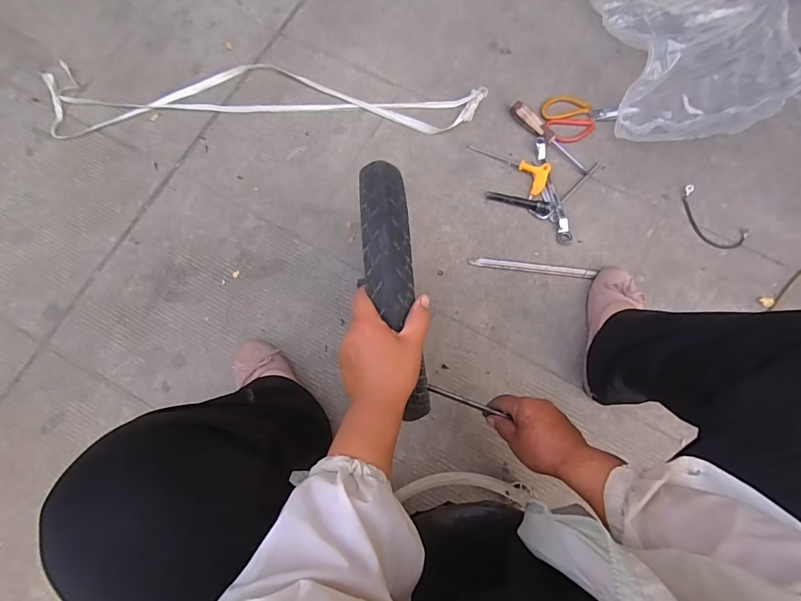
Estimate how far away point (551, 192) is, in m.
0.823
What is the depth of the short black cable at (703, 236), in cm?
81.8
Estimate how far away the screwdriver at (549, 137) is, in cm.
85.4
